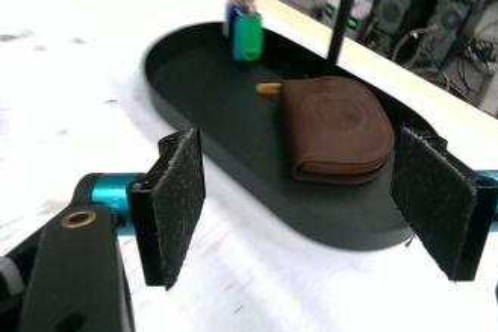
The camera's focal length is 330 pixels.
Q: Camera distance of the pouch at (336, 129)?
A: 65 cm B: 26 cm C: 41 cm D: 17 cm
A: B: 26 cm
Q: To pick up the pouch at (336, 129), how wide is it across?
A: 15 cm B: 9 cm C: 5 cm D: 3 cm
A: B: 9 cm
